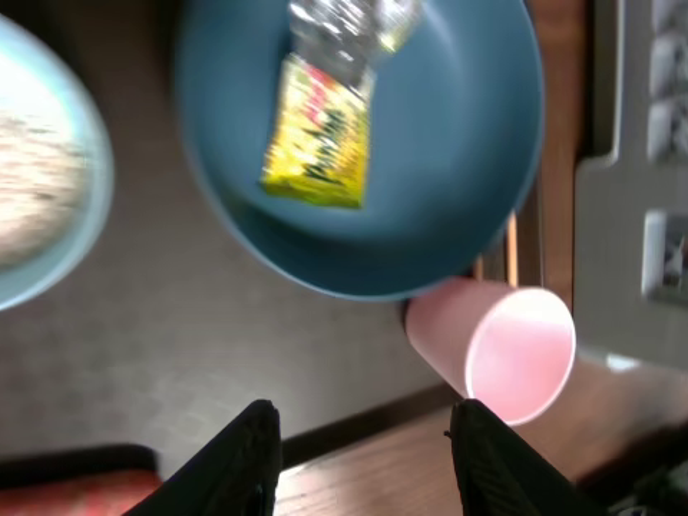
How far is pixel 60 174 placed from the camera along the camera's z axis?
219 mm

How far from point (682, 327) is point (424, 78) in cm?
23.4

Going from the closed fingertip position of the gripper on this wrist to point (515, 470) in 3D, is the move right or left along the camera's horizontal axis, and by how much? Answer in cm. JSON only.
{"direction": "right", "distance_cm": 2.1}

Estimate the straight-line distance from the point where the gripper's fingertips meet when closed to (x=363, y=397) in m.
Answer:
0.222

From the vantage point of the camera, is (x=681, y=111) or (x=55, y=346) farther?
(x=681, y=111)

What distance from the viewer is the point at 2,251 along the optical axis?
210 mm

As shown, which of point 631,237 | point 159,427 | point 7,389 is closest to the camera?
point 7,389

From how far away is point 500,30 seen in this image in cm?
26.1

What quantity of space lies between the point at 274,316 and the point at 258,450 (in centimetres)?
19.7

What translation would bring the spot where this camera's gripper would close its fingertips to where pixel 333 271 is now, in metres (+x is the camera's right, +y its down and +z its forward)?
(-0.008, -0.027, 0.159)

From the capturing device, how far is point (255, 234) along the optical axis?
0.755 feet

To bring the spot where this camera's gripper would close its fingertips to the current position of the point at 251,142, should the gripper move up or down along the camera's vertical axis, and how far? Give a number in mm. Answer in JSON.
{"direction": "up", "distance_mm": 96}

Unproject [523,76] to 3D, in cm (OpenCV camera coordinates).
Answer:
(10.4, -10.5, 26.4)

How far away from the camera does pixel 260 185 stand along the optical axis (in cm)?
25.6

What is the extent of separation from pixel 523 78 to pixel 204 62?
17.6cm

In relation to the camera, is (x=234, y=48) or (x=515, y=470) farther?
(x=234, y=48)

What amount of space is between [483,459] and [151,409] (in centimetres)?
23.4

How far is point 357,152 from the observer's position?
0.264m

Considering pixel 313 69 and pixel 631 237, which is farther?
pixel 631 237

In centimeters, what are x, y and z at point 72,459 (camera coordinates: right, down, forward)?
(-14.3, 10.6, 24.7)

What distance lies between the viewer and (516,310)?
0.256 metres

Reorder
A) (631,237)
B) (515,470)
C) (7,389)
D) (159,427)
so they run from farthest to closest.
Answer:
(631,237) → (159,427) → (7,389) → (515,470)

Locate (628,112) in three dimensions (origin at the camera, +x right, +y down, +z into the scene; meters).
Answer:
(0.191, -0.098, 0.304)

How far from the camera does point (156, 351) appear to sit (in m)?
0.256

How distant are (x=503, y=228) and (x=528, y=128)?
0.061 meters

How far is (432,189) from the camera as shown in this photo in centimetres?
29.4

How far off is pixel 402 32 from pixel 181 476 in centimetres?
21.5
